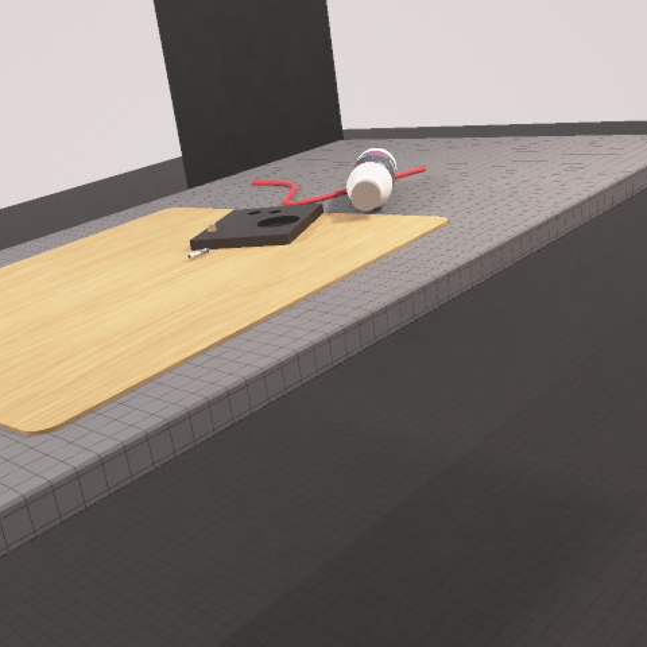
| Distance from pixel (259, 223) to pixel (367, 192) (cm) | 12 |
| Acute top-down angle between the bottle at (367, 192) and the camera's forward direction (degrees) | 10 |
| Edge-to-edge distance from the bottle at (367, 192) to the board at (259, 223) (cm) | 3 |
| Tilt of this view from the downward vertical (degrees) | 70 |
